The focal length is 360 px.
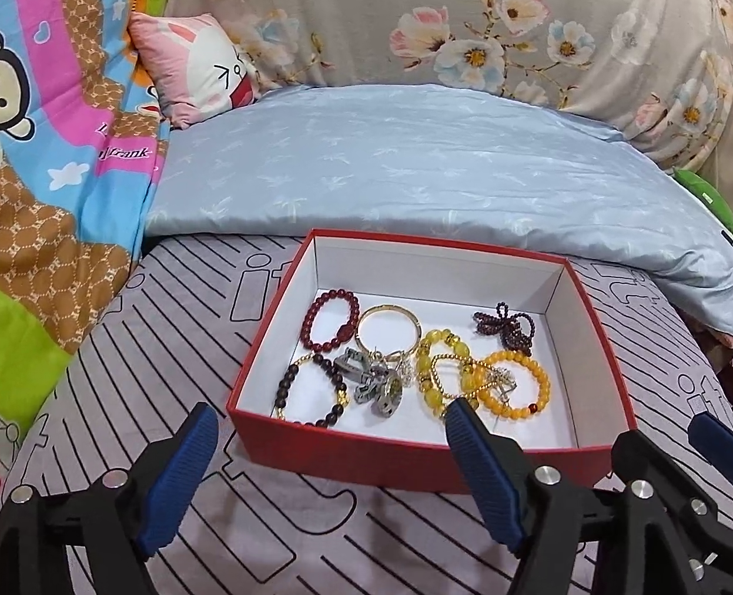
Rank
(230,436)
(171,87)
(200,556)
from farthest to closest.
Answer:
(171,87), (230,436), (200,556)

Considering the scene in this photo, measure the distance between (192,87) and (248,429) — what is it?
0.853m

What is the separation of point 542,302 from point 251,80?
40.80 inches

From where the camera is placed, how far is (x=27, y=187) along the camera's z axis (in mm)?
276

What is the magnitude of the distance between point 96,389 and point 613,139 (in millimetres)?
1387

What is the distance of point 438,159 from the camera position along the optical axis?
1.772 feet

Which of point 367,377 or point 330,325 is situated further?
point 330,325

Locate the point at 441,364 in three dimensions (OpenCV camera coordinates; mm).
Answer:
(58, 51, 272)

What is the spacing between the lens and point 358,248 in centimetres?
30.5

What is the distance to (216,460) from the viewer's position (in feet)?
0.661

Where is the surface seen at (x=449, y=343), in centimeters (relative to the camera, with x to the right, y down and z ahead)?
(6.7, 3.7, 28.6)

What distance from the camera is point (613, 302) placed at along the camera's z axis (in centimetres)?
33.8

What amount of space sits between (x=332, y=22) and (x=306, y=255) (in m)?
0.933

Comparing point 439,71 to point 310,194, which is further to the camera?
point 439,71

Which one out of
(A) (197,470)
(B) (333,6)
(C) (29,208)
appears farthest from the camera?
(B) (333,6)

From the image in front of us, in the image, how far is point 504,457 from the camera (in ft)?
0.271

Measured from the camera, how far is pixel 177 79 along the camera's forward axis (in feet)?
2.152

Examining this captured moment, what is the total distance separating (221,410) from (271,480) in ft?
0.216

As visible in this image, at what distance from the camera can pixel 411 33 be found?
2.777ft

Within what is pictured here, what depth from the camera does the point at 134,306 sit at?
12.10 inches

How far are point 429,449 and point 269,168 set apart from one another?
445mm

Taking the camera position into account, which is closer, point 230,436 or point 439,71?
point 230,436

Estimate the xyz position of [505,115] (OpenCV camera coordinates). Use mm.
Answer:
(401, -506, 869)
